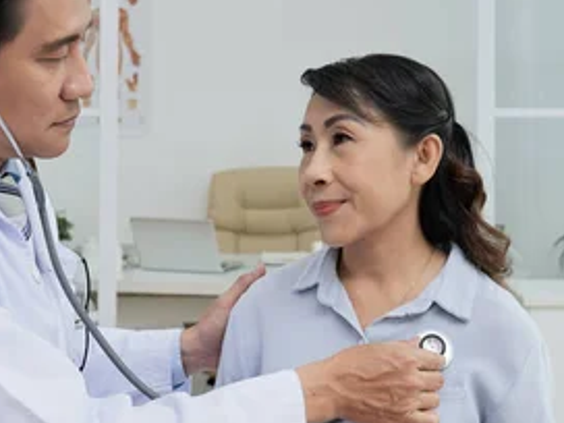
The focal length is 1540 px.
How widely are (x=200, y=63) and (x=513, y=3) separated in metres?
3.07

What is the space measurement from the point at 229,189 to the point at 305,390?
5.42 m

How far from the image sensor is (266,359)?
193cm

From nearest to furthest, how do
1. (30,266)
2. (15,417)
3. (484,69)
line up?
(15,417) < (30,266) < (484,69)

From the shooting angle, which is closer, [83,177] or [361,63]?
[361,63]

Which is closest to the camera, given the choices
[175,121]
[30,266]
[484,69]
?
[30,266]

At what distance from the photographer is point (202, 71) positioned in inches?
284

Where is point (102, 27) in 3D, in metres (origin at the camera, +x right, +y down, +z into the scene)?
(-0.53, -0.54, 4.55)

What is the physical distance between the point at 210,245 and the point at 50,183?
1.03m

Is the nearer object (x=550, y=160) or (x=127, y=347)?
(x=127, y=347)

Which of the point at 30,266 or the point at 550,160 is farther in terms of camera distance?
the point at 550,160

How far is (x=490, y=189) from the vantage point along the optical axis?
14.0 feet

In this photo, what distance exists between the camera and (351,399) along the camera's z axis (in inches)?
62.8

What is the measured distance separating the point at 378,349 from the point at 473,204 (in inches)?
18.4

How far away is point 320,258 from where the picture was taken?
2018 millimetres

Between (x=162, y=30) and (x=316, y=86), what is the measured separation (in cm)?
534

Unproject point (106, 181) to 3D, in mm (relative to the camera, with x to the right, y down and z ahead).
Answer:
(-515, -89, 4539)

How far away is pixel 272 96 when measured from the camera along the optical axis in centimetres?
722

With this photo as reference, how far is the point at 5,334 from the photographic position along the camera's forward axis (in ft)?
4.84

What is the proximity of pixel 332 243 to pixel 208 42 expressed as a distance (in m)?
5.35

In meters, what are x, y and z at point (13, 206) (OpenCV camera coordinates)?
(-0.31, -0.01, 1.75)

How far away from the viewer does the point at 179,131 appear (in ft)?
23.7

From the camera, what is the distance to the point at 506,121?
4.34m
